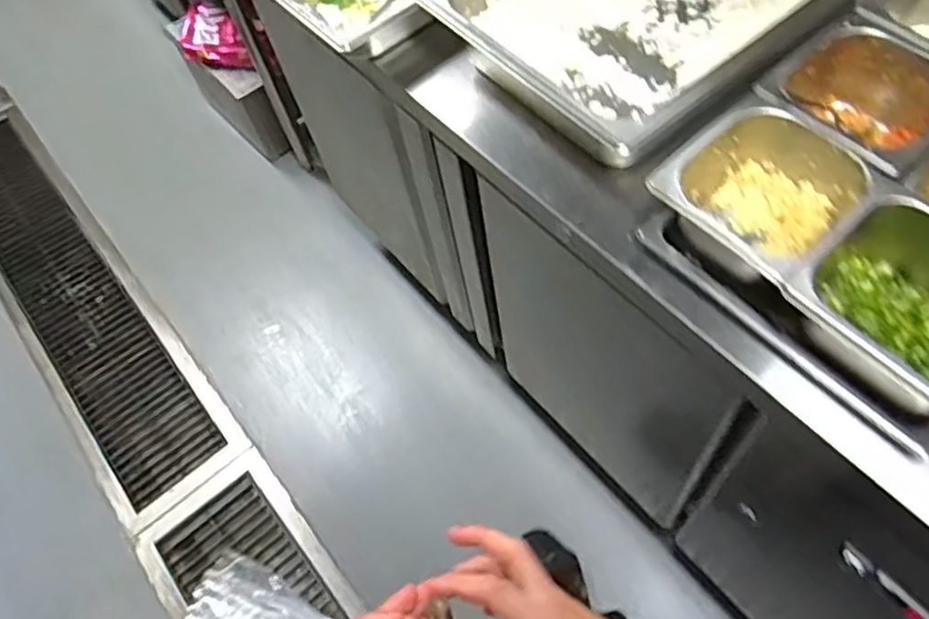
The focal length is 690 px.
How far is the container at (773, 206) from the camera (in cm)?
66.9
